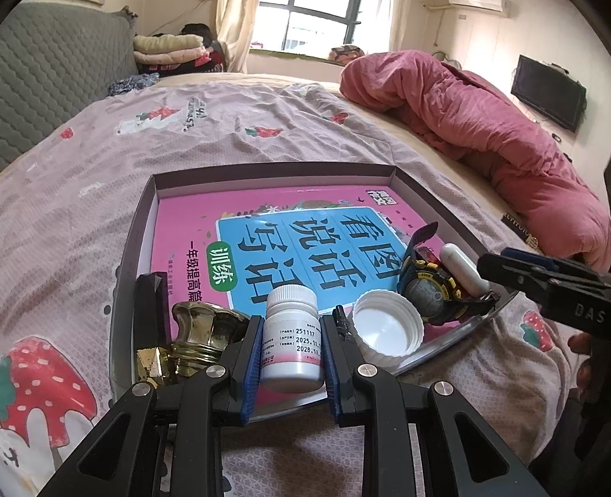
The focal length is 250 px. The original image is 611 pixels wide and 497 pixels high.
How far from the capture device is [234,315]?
11.6cm

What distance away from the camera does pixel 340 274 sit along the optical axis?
0.192 metres

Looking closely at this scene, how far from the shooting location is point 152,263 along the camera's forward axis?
167 millimetres

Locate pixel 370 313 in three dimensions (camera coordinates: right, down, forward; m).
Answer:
(0.043, 0.043, 0.158)

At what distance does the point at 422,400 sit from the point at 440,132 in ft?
2.643

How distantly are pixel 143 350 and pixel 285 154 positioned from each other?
1.076 feet

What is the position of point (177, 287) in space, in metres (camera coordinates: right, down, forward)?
(-0.089, 0.027, 0.157)

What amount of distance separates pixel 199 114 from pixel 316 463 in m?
0.584

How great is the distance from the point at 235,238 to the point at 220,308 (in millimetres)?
97

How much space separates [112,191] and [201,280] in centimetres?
18.3

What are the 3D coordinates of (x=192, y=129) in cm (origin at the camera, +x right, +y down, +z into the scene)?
(-20.2, -21.8, 38.5)

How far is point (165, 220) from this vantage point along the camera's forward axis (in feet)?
0.675

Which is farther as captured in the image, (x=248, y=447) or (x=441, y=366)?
(x=441, y=366)

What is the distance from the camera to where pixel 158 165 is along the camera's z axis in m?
0.285

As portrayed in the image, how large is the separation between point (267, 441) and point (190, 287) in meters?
0.111

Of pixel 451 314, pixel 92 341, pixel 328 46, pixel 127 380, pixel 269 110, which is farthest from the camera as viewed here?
pixel 328 46

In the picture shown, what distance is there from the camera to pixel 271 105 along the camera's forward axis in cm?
53.0

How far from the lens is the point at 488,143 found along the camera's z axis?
459 mm

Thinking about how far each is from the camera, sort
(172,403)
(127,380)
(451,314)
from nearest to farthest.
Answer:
1. (172,403)
2. (127,380)
3. (451,314)

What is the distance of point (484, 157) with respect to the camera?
1.829 ft

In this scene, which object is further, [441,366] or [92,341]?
[441,366]

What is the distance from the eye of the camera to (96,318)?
12.5cm

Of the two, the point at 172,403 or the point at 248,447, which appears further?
the point at 248,447
